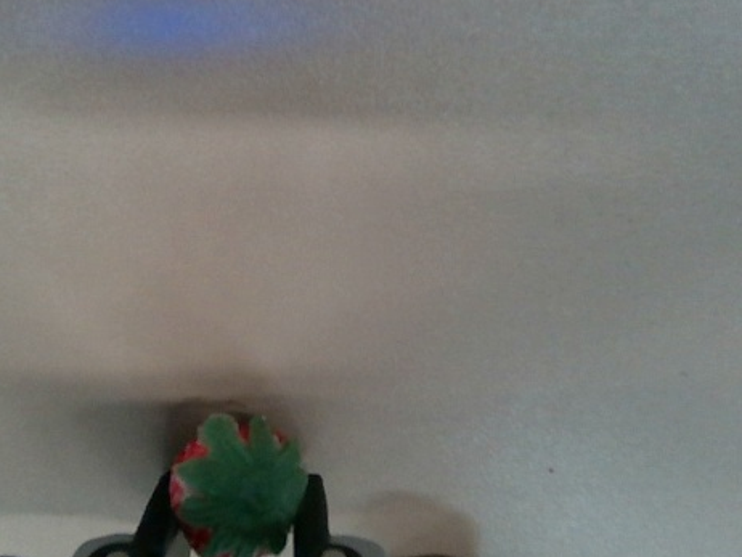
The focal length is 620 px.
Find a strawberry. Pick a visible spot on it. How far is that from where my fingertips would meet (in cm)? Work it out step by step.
Where the fingertips would meet: pixel (244, 511), depth ≈ 16.4 cm
Strawberry: pixel (240, 475), depth ≈ 13.2 cm
Forward = object depth − fingertip depth = 13.2 − 16.4 = -3.2 cm
Right of the fingertips ≈ 0.1 cm
Down from the fingertips ≈ -1.9 cm
Straight-line distance = √(forward² + right² + down²) = √((-3.2)² + 0.1² + (-1.9)²) = 3.7 cm
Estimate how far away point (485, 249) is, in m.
0.128
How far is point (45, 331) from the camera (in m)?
0.131
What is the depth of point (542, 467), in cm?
16.5
